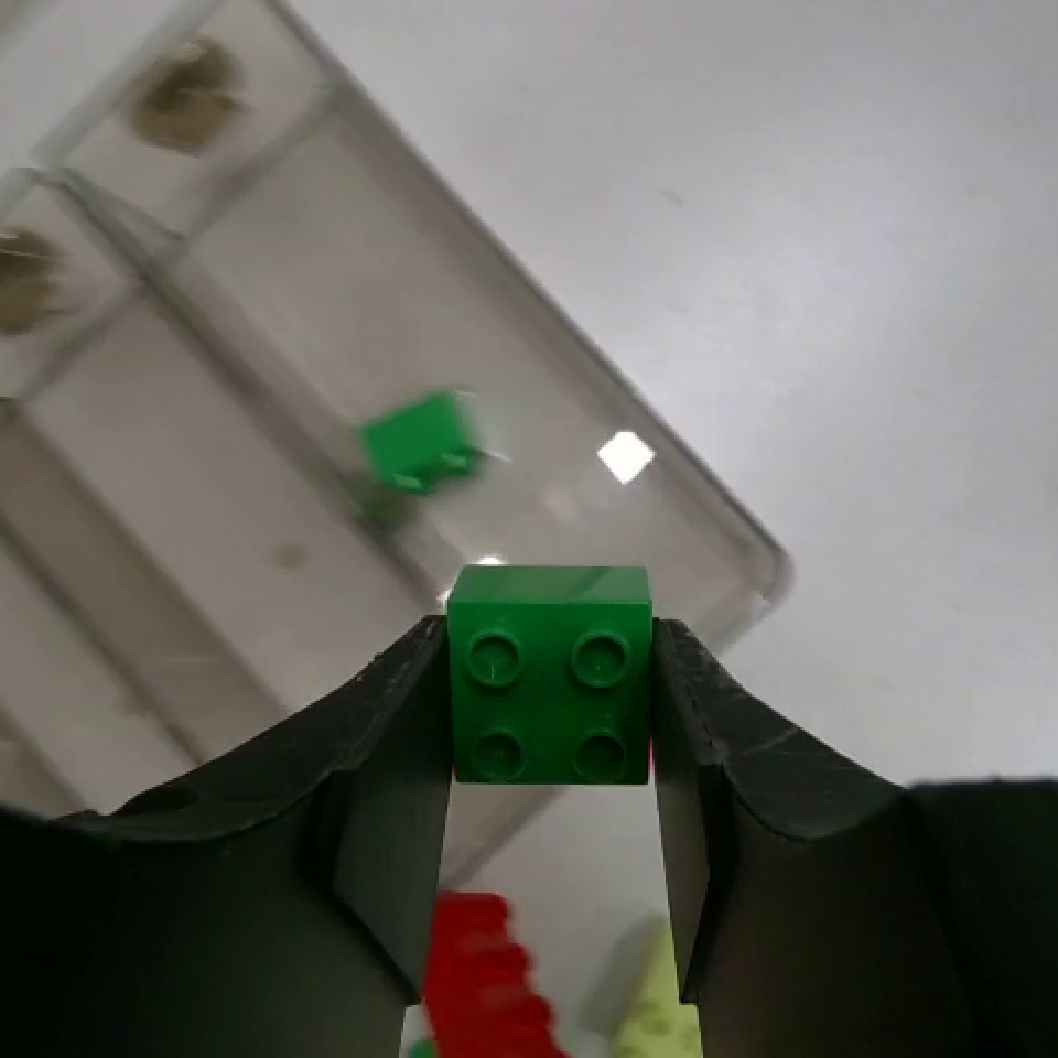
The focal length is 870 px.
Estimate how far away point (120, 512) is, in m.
0.301
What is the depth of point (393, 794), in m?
0.098
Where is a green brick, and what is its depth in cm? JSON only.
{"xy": [549, 640], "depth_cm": 12.6}
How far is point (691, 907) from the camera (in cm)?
8.8
